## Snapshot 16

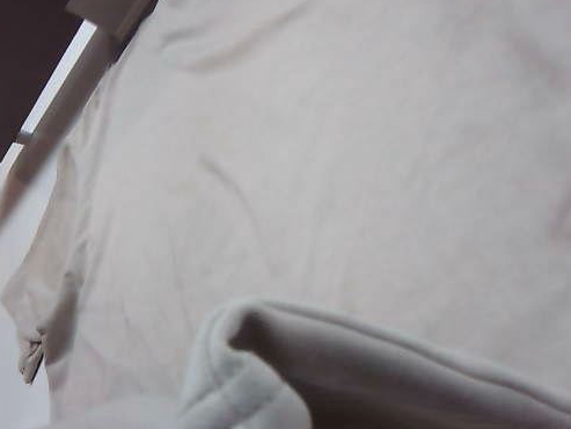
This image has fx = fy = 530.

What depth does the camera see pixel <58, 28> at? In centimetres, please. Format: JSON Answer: {"estimate_cm": 62.8}
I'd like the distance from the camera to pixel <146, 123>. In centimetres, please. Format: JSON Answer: {"estimate_cm": 49.7}
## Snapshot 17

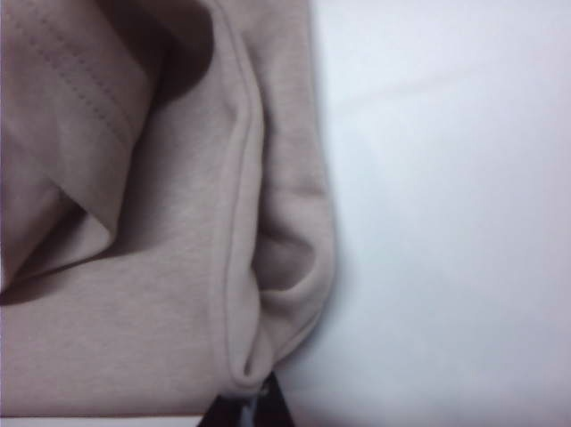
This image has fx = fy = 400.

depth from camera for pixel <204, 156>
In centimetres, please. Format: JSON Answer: {"estimate_cm": 12.4}
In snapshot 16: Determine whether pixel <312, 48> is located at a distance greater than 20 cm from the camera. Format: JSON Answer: {"estimate": true}
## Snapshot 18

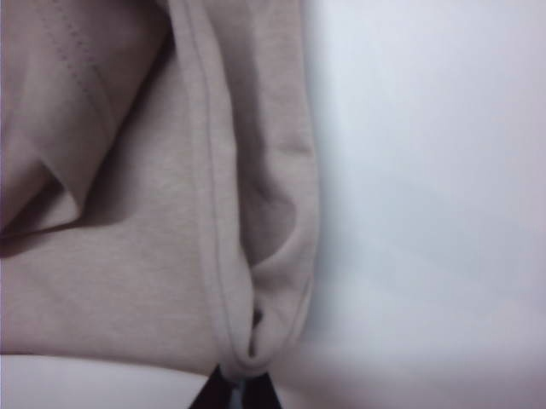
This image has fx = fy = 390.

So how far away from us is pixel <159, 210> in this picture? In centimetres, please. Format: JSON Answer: {"estimate_cm": 14.8}
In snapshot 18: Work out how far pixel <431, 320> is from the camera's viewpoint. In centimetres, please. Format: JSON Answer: {"estimate_cm": 11.9}
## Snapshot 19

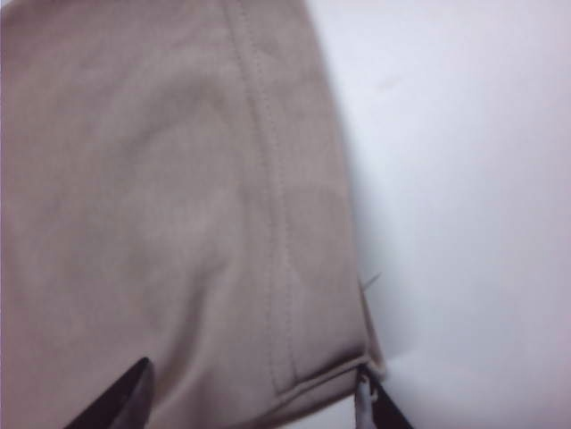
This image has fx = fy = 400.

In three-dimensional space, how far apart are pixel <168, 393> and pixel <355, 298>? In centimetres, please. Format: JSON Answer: {"estimate_cm": 6.6}
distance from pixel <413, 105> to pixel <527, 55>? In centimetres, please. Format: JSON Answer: {"estimate_cm": 3.1}
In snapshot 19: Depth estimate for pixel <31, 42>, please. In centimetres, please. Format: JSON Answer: {"estimate_cm": 16.5}
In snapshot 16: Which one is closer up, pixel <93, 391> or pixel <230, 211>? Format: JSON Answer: {"estimate": "pixel <230, 211>"}
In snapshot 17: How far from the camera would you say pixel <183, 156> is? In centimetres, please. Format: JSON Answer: {"estimate_cm": 12.7}
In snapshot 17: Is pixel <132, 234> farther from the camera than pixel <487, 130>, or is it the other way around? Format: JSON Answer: {"estimate": "pixel <132, 234>"}
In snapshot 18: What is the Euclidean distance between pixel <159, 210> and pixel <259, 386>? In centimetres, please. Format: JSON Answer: {"estimate_cm": 8.6}
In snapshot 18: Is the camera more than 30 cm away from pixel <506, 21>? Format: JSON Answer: {"estimate": false}
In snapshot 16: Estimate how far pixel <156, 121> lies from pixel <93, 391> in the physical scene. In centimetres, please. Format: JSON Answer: {"estimate_cm": 24.0}
